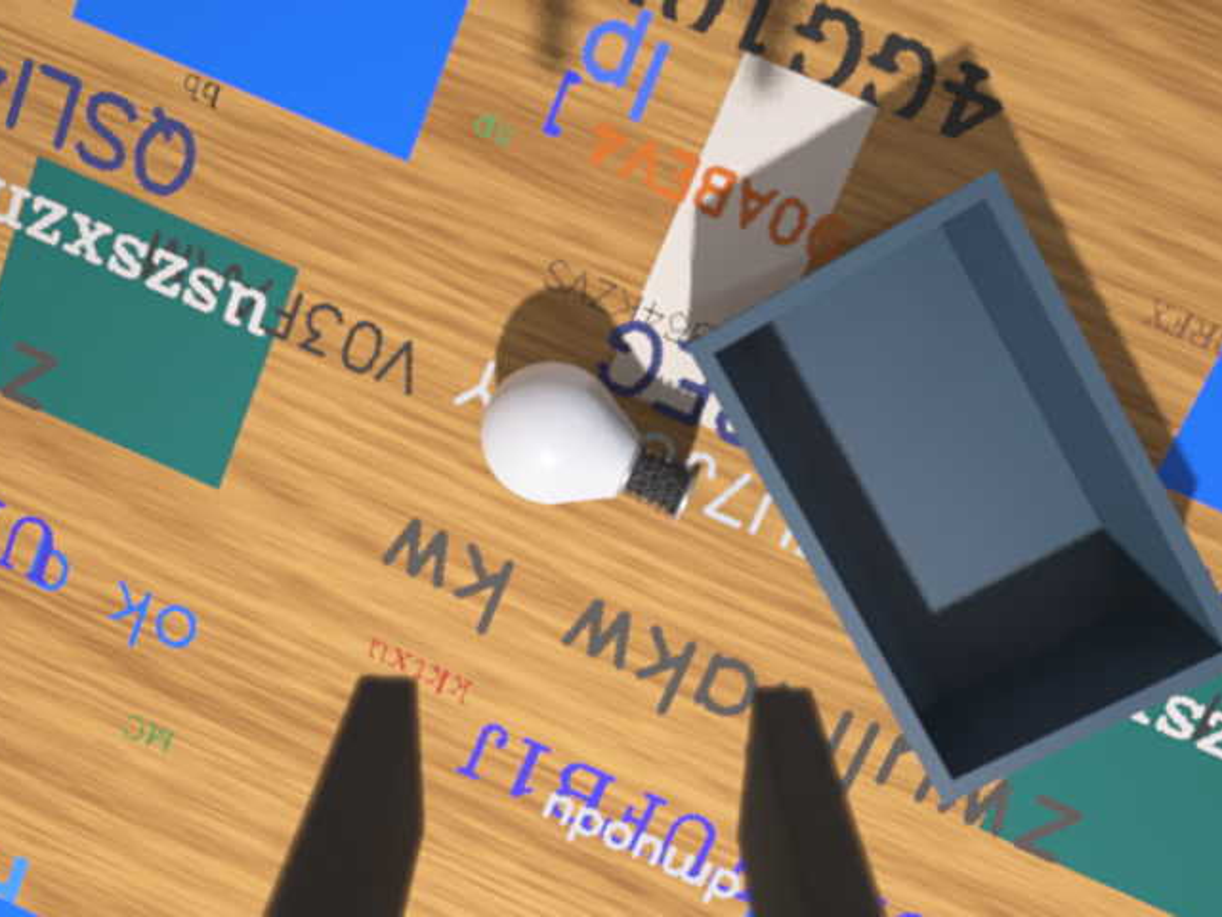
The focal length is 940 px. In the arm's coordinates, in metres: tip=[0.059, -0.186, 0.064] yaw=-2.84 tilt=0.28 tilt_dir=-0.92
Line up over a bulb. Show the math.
Bulb: pixel (575, 444)
Spot straight below the gripper: (642, 522)
Gap right in the image ≈ -0.012 m
Gap up in the image ≈ 0.021 m
Image right, in the arm's axes = (cos(yaw), sin(yaw)) = (cos(-2.84), sin(-2.84)) = (-0.955, -0.297)
Image up, in the arm's axes = (-sin(yaw), cos(yaw)) = (0.297, -0.955)
Move = gap right × image right + gap up × image up = -0.012 × (-0.955, -0.297) + 0.021 × (0.297, -0.955) = (0.018, -0.016) m
Target = tip + move = (0.059, -0.186) + (0.018, -0.016) = (0.077, -0.202) m
Distance to move = √(0.018² + (-0.016)²) = 0.024 m
Lined up to begin with (within 0.02 m)? 0.024 ≥ 0.02, so no
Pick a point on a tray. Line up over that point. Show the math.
Tray: pixel (970, 491)
Spot straight below the gripper: (642, 522)
Gap right in the image ≈ 0.071 m
Gap up in the image ≈ 0.010 m
Image right, in the arm's axes = (cos(yaw), sin(yaw)) = (cos(-2.84), sin(-2.84)) = (-0.955, -0.297)
Image up, in the arm's axes = (-sin(yaw), cos(yaw)) = (0.297, -0.955)
Move = gap right × image right + gap up × image up = 0.071 × (-0.955, -0.297) + 0.010 × (0.297, -0.955) = (-0.065, -0.031) m
Target = tip + move = (0.059, -0.186) + (-0.065, -0.031) = (-0.006, -0.217) m
Distance to move = √((-0.065)² + (-0.031)²) = 0.072 m
Lined up to begin with (within 0.02 m)? 0.072 ≥ 0.02, so no
